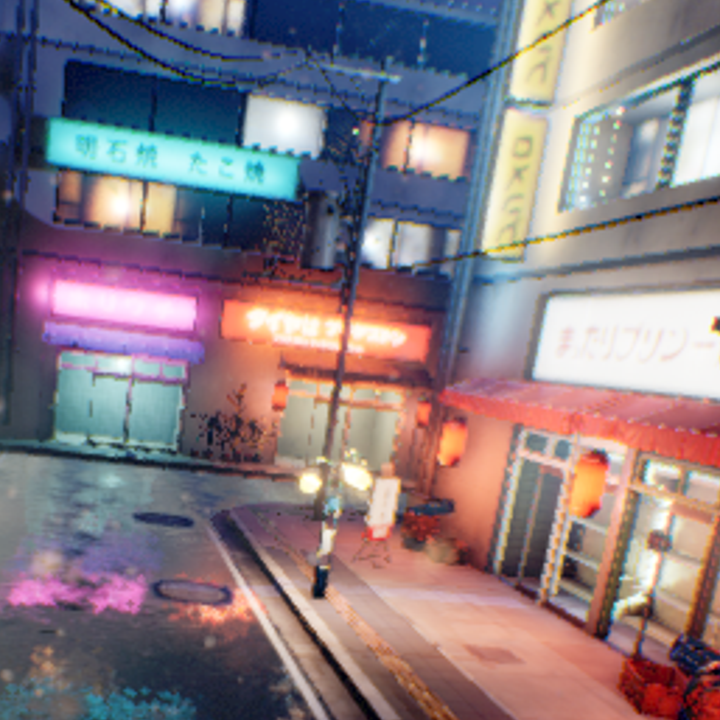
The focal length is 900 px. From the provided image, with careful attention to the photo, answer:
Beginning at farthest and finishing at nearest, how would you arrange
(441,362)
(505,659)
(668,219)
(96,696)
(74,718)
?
1. (441,362)
2. (668,219)
3. (505,659)
4. (96,696)
5. (74,718)

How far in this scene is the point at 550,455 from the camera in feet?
55.9

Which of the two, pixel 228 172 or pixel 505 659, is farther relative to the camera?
pixel 228 172

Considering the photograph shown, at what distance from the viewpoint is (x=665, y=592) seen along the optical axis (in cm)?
1562

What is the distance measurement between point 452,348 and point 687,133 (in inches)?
239

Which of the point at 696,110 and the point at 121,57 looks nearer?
the point at 696,110

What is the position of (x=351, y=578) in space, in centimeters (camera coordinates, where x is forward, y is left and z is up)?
(1578, 16, -392)

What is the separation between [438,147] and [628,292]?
17.7 meters

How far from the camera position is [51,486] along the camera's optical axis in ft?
70.8

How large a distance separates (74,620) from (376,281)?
829 inches

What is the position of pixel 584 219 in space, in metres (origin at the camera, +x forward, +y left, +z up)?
(16.95, -3.63, 2.15)

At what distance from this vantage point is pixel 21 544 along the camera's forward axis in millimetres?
15206

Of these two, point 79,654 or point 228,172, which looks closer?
point 79,654

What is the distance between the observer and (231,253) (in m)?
29.9

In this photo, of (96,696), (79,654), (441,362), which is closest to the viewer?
(96,696)

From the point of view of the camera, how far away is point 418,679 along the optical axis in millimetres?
10884

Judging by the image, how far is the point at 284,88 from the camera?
3023cm

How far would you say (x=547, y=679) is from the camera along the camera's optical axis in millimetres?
11813

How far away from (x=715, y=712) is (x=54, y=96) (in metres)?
25.3

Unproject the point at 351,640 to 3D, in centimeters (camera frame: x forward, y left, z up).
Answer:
(1209, 11, -389)

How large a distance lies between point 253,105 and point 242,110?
2.38 feet

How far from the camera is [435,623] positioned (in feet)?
44.9

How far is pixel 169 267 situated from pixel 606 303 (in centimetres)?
1669
